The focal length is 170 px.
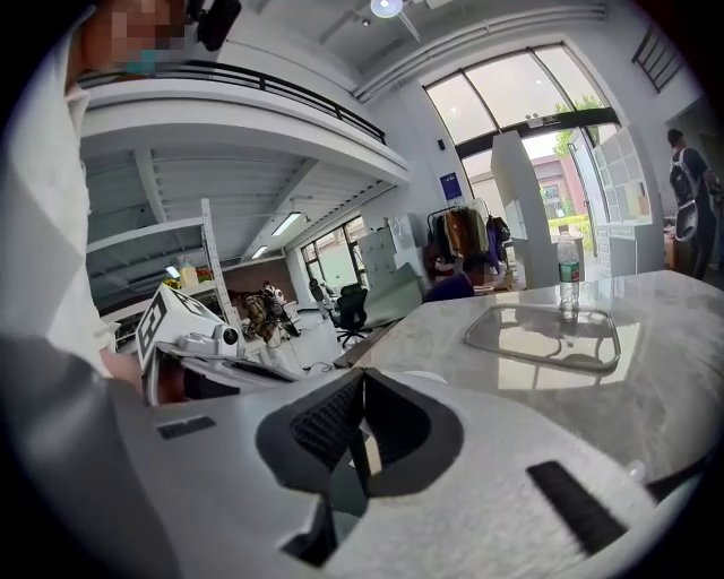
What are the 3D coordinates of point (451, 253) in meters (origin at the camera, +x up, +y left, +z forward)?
(0.472, -1.398, 2.525)

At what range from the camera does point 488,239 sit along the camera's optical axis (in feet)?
7.495

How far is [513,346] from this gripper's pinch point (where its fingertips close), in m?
0.403

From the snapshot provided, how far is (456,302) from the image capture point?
673 mm

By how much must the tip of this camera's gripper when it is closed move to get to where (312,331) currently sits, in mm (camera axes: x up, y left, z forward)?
(-1116, 1228, 3823)

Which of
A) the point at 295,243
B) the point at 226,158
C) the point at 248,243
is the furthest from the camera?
the point at 295,243

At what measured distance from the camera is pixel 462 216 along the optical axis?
245.8 centimetres

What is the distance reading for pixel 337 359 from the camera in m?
2.245

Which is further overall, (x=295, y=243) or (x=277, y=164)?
(x=295, y=243)

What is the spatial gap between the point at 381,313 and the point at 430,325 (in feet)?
9.246

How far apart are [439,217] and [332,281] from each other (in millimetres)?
3784

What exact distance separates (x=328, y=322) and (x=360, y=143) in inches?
153.62

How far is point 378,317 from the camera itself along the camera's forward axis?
3347mm

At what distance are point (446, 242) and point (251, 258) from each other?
5.619 m

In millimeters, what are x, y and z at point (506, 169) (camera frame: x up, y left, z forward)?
(1149, -1425, 1219)

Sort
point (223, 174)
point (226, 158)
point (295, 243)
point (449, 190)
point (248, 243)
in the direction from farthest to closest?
point (295, 243), point (248, 243), point (449, 190), point (223, 174), point (226, 158)

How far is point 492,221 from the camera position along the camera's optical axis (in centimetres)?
223.1

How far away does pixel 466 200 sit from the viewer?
2560 millimetres

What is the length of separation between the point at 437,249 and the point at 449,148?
1.942 metres

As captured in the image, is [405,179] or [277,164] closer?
[277,164]

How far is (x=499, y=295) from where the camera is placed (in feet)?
1.896

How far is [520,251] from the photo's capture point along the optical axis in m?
1.597

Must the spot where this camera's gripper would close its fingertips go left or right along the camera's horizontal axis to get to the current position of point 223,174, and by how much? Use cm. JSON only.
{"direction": "left", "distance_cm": 184.8}

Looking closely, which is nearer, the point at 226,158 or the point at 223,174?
the point at 226,158

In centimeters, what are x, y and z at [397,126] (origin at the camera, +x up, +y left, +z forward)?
(337.2, -71.7, 284.8)

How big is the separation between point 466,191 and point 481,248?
1.075 meters

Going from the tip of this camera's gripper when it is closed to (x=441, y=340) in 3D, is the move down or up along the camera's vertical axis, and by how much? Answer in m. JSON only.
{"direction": "down", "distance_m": 0.108}
